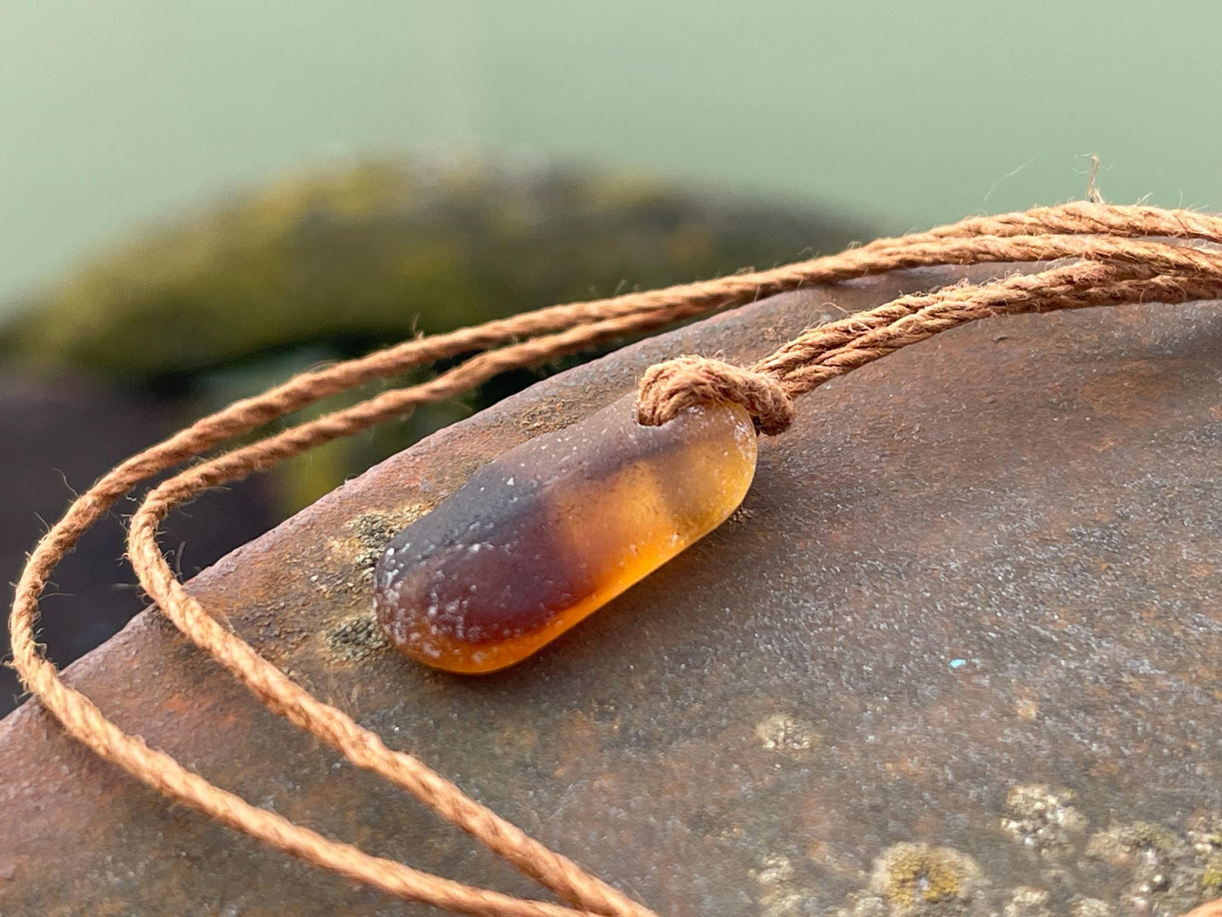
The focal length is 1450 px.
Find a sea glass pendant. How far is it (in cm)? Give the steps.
Pixel: (557, 533)
Opposite edges: (385, 628), (752, 423)
Size in pixels = √((752 - 385)² + (628 - 423)²) = 420 px
Real size ≈ 2.8 cm
Depth = focal length · real size / size in pixels = 1450 · 2.8 / 420 = 9.7 cm
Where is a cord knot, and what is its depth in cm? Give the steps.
Pixel: (710, 387)
Opposite edges: (638, 384), (792, 403)
Size in pixels = √((792 - 638)² + (403 - 384)²) = 155 px
Real size ≈ 1.1 cm
Depth = focal length · real size / size in pixels = 1450 · 1.1 / 155 = 10.3 cm
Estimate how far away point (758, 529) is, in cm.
10.4
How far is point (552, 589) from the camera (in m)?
0.094
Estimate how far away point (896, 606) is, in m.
0.099
